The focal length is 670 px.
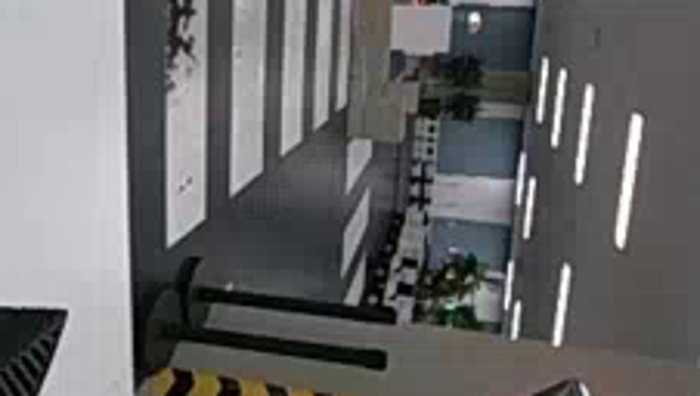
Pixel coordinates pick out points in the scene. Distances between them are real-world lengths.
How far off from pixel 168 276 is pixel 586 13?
7.74 m

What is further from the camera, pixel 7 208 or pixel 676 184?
pixel 676 184

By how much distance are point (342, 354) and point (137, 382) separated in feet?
2.52

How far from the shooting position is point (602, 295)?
6886mm

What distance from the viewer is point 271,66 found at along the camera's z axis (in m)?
3.77

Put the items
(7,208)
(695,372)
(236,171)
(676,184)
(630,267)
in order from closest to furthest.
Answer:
1. (7,208)
2. (695,372)
3. (236,171)
4. (676,184)
5. (630,267)

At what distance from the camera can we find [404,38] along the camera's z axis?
28.256ft

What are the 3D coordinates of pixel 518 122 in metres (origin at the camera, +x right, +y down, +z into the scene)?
(3.003, -1.382, 12.210)

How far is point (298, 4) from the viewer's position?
420.7 cm

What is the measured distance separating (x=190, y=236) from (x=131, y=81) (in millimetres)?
866

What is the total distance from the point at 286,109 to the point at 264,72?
22.33 inches

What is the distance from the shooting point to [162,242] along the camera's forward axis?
2.58m

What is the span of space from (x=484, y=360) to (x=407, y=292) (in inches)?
278.44

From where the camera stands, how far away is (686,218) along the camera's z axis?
4839mm

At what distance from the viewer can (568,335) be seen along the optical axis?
27.280 feet

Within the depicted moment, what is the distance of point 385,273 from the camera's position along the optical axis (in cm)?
1003.8

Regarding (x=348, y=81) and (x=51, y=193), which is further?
(x=348, y=81)

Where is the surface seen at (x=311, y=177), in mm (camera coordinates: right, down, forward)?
(-309, -163, 5221)

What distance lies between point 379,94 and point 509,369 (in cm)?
485.5

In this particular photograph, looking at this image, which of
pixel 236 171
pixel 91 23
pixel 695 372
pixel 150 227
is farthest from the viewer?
pixel 236 171

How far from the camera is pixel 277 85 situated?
3916 millimetres

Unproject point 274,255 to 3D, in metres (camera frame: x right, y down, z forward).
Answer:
(-0.491, 0.360, 4.310)
